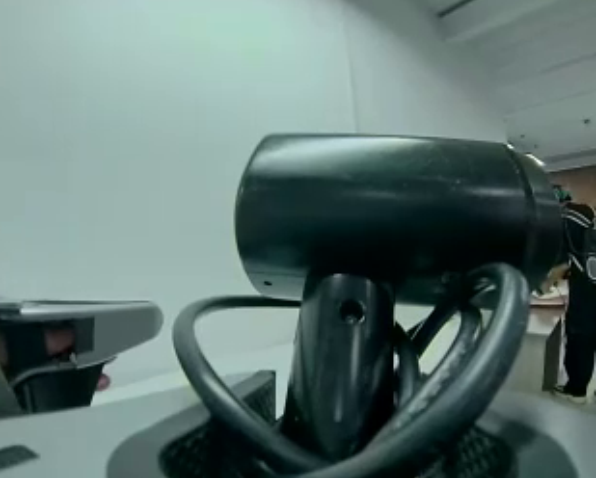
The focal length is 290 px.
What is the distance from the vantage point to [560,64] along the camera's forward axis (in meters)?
2.213

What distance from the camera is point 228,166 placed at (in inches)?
33.16

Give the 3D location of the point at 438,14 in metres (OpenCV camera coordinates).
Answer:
(1.061, -1.770, 1.743)

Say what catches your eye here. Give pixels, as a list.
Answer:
- hair dryer (392, 211)

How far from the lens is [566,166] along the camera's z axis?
461.3cm

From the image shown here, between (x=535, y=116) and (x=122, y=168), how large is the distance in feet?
18.004

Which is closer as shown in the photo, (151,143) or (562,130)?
(151,143)

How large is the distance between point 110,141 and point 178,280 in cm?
39.6

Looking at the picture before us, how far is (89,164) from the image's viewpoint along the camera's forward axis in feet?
2.082

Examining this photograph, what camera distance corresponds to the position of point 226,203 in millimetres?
838

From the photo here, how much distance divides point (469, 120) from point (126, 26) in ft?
7.198

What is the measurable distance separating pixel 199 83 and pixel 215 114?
0.105 m

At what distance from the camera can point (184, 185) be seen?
77.1 cm

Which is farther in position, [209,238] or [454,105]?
[454,105]

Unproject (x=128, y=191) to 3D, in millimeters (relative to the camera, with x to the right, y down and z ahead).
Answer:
(-432, -115, 690)

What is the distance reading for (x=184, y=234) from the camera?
76.8cm

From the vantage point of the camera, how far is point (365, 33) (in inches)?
47.80

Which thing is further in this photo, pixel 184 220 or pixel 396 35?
pixel 396 35
